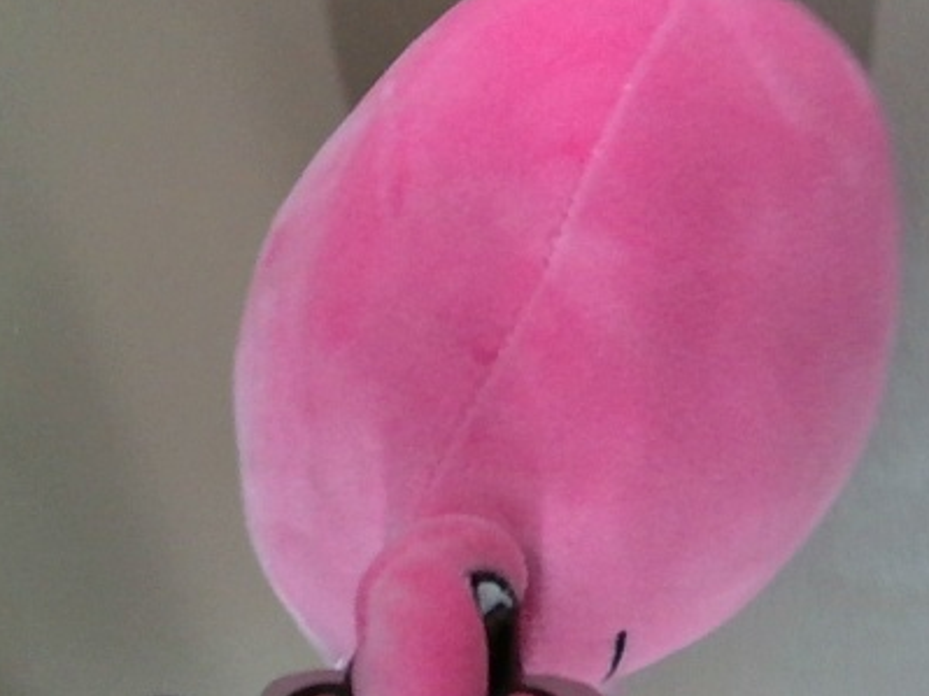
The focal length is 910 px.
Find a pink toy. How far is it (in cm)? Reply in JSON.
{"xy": [571, 322], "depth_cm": 16.0}
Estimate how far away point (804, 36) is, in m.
0.19
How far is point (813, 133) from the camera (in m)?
0.17
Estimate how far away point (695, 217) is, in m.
0.17
